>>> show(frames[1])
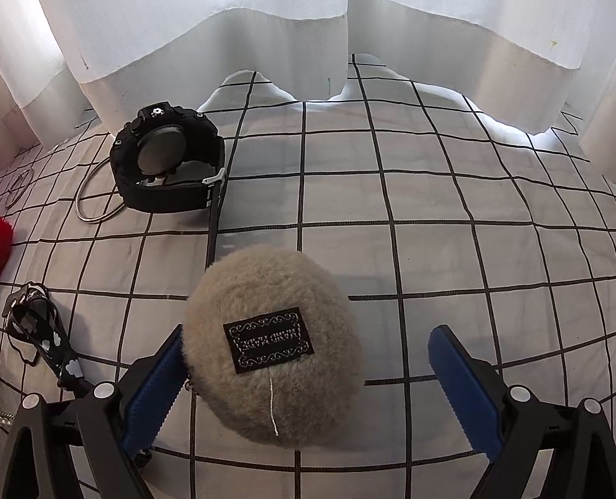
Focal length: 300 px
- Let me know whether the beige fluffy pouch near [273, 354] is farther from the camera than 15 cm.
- no
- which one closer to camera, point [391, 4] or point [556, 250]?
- point [556, 250]
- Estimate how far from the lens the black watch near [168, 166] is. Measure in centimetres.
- around 16.9 cm
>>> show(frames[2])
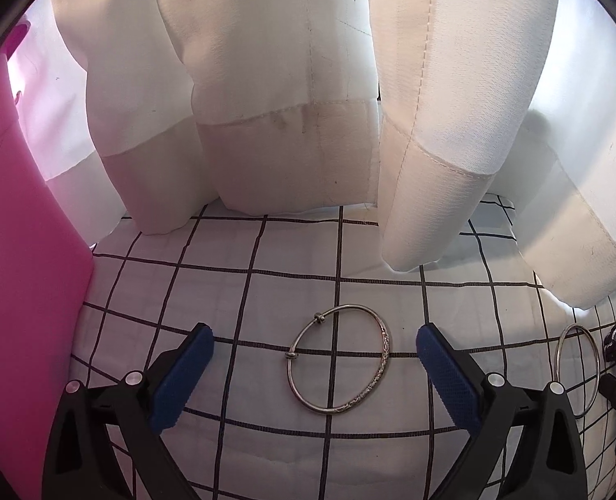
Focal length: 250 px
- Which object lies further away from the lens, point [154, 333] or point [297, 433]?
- point [154, 333]
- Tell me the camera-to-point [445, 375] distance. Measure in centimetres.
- around 7.4 cm
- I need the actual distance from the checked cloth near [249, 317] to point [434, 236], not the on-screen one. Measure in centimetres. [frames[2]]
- around 9.5 cm
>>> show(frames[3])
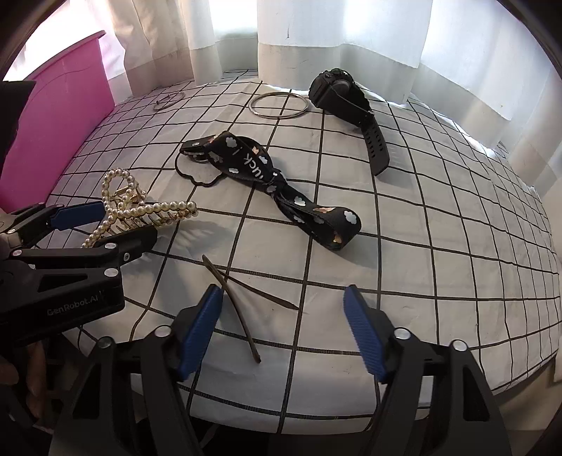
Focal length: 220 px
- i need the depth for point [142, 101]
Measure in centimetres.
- around 26.3 cm
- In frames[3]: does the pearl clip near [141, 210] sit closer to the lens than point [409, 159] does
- yes
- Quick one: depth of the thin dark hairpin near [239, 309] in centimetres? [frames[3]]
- around 11.4 cm
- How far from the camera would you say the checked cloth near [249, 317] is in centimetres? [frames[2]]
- around 11.5 cm
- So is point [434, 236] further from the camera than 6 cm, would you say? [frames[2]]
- yes
